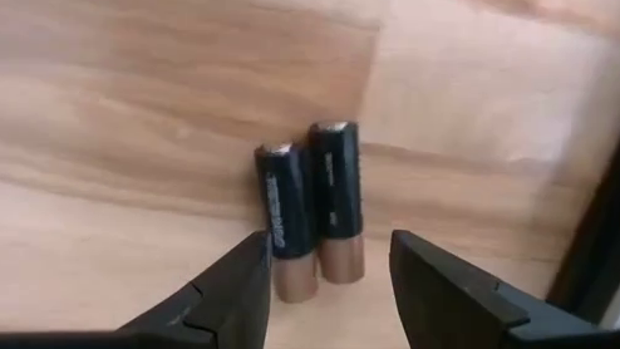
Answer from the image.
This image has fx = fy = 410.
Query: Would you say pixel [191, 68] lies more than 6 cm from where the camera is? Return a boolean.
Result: True
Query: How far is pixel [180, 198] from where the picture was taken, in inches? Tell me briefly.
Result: The range from the camera to pixel [180, 198] is 5.0 in.
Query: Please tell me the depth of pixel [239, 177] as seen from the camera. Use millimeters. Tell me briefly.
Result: The estimated depth of pixel [239, 177] from the camera is 127 mm.
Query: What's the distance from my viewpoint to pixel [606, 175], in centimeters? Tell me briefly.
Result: Measured from the camera, pixel [606, 175] is 14.4 cm away.
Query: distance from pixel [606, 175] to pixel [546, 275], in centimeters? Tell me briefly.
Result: The estimated distance from pixel [546, 275] to pixel [606, 175] is 4.2 cm.
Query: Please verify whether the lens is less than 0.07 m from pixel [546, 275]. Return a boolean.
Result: False
